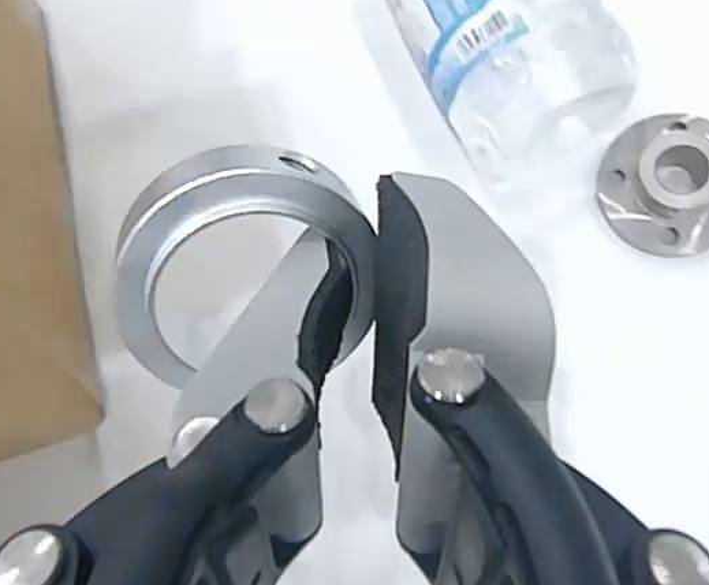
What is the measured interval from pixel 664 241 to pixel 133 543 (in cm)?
22.8

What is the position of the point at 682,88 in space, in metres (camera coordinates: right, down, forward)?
(0.130, -0.078, 0.252)

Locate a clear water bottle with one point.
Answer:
[491,19]

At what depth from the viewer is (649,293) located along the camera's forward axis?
0.250 m

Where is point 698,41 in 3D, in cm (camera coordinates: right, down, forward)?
(13.9, -9.8, 25.1)

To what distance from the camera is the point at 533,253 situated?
0.265 metres

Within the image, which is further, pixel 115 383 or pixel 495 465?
pixel 115 383

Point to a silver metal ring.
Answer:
[241, 256]

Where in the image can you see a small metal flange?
(676, 174)

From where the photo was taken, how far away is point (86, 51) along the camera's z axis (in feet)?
1.125

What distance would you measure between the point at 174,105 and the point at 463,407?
283 millimetres

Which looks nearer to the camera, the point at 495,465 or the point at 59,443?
the point at 495,465

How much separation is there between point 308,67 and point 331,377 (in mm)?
141

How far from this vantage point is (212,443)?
0.272 feet

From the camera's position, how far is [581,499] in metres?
0.073

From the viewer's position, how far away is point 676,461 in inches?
9.55

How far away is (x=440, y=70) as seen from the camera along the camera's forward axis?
246 mm

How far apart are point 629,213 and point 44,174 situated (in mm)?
262

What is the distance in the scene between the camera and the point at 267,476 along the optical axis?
0.082 meters

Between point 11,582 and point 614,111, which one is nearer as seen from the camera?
point 11,582
